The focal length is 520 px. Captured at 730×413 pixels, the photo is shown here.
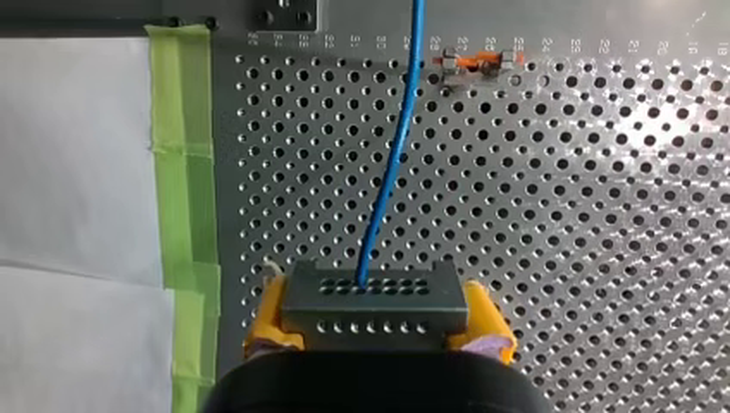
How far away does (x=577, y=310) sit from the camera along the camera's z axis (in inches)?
16.44

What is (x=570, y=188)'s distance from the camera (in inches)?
15.65

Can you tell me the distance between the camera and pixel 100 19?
1.365ft

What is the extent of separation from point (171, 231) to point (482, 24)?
11.83 inches

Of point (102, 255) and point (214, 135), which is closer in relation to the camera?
point (214, 135)

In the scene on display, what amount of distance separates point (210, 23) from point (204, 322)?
9.85 inches

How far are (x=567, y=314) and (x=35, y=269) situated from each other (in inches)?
18.48

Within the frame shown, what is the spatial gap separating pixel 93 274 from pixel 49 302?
5.9cm

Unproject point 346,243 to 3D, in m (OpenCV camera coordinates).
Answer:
(-0.017, 0.018, 0.427)

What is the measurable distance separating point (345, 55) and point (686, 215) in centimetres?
28.4

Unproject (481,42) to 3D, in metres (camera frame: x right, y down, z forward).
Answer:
(0.084, -0.132, 0.382)

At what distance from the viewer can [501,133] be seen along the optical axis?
1.289 feet

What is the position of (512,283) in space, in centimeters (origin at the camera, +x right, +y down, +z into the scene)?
(11.7, 5.0, 41.9)

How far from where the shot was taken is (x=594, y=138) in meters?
0.388

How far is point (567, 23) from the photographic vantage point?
37.2cm

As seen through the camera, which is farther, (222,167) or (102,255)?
(102,255)

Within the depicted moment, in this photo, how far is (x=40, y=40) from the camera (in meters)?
0.421

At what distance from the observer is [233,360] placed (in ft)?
1.523

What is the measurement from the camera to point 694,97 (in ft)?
1.225

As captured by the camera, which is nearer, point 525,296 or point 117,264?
point 525,296
